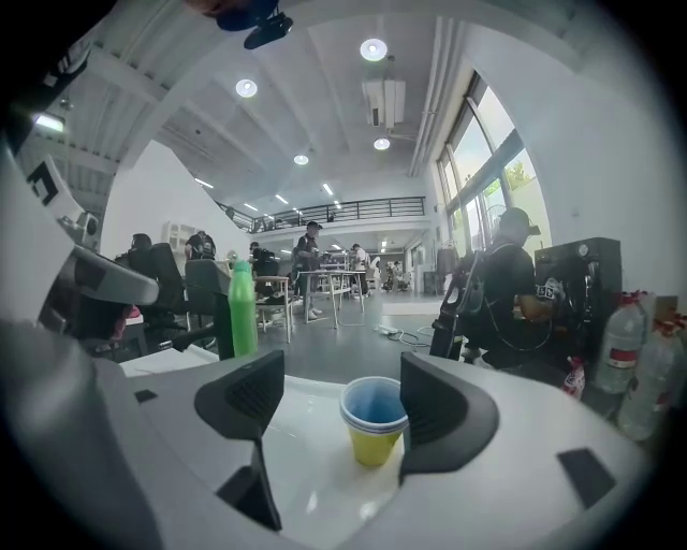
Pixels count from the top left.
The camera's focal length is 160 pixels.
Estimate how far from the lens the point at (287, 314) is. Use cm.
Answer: The camera is 154.8 centimetres from the point at (287, 314).
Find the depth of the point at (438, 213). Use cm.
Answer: Around 426.5 centimetres.
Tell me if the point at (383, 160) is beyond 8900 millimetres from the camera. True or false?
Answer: False
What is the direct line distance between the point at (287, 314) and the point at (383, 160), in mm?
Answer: It comes to 6442 millimetres.
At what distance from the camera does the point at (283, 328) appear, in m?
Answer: 2.027 metres from the camera.
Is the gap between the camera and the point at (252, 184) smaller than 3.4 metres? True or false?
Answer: False
